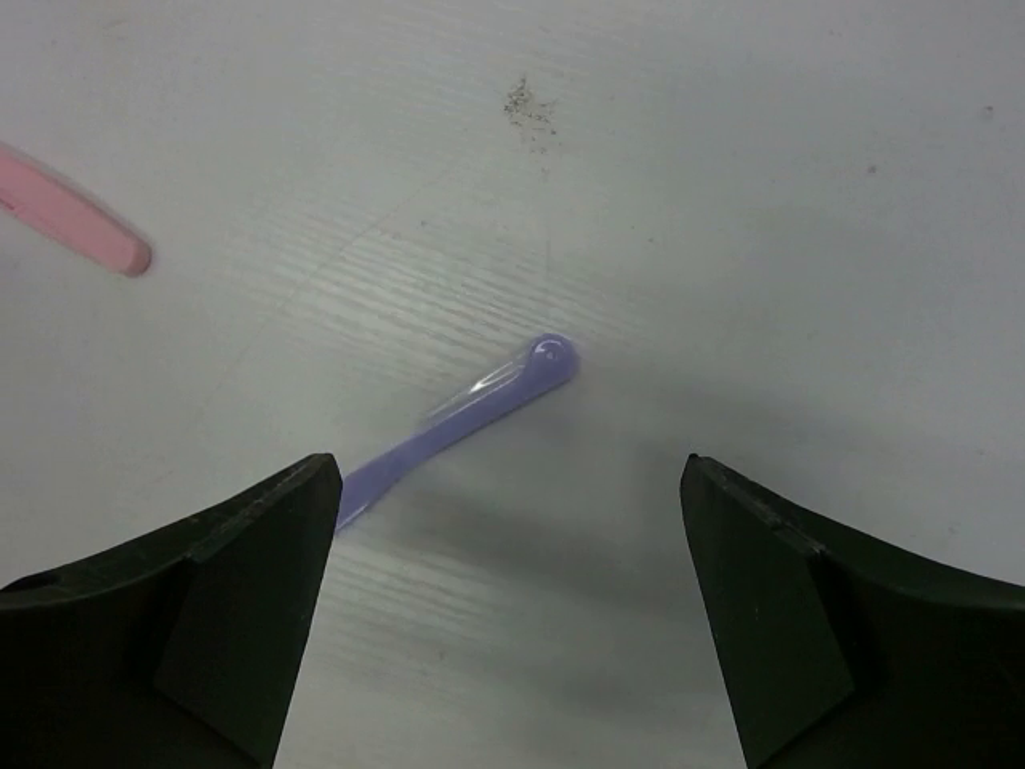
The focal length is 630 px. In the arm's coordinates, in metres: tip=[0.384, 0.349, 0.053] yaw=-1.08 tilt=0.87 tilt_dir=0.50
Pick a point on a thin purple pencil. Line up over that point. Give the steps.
Thin purple pencil: pixel (465, 418)
Going straight down, the gripper lands at: (512, 452)
Offset right in the image ~ -0.015 m
Offset up in the image ~ 0.010 m
Image right, in the arm's axes = (cos(yaw), sin(yaw)) = (cos(-1.08), sin(-1.08)) = (0.471, -0.882)
Image up, in the arm's axes = (-sin(yaw), cos(yaw)) = (0.882, 0.471)
Move = offset right * image right + offset up * image up = -0.015 * (0.471, -0.882) + 0.010 * (0.882, 0.471) = (0.002, 0.018) m
Goal = tip + move = (0.384, 0.349) + (0.002, 0.018) = (0.386, 0.367) m
Length of the move = sqrt(0.002**2 + 0.018**2) = 0.018 m
Lined up to begin with (within 0.02 m)? 0.018 < 0.02, so yes
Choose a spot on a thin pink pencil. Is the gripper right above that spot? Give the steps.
Thin pink pencil: pixel (64, 217)
Going straight down, the gripper lands at: (512, 452)
Offset right in the image ~ -0.140 m
Offset up in the image ~ 0.075 m
Image right, in the arm's axes = (cos(yaw), sin(yaw)) = (cos(-1.08), sin(-1.08)) = (0.471, -0.882)
Image up, in the arm's axes = (-sin(yaw), cos(yaw)) = (0.882, 0.471)
Move = offset right * image right + offset up * image up = -0.140 * (0.471, -0.882) + 0.075 * (0.882, 0.471) = (0.000, 0.159) m
Goal = tip + move = (0.384, 0.349) + (0.000, 0.159) = (0.384, 0.508) m
Length of the move = sqrt(0.000**2 + 0.159**2) = 0.159 m
Lined up (within 0.02 m)? 0.159 >= 0.02, so no
